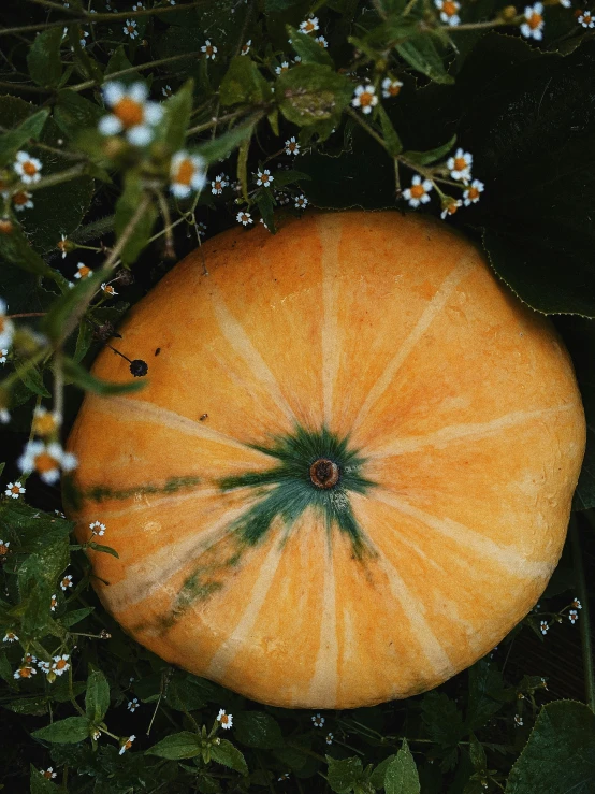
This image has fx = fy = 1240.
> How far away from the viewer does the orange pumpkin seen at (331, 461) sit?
0.569 m
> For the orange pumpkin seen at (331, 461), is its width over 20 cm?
yep
